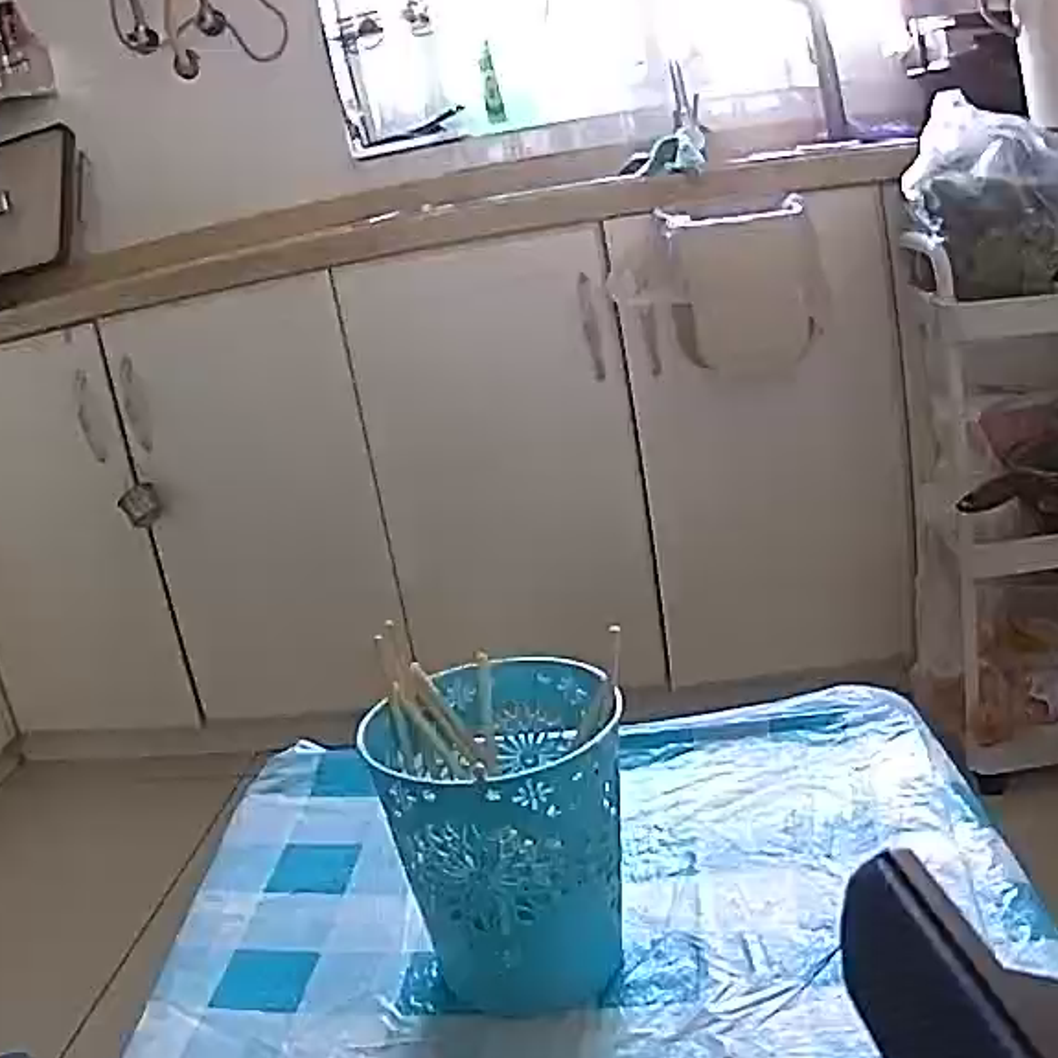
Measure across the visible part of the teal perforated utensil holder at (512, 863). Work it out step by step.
Actual size: about 11.1 cm
Edges: (394, 838), (620, 834)
Apparent size = sqrt((620 - 394)^2 + (838 - 834)^2) = 226 px
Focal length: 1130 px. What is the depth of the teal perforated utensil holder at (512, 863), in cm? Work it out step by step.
Depth = focal length * actual size / apparent size = 1130 * 11.1 / 226 = 55.5 cm
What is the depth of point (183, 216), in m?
2.059
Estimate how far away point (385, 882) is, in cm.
70.5
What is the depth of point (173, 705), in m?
1.817
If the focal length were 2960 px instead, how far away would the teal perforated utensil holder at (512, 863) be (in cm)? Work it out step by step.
Depth = focal length * actual size / apparent size = 2960 * 11.1 / 226 = 145.4 cm
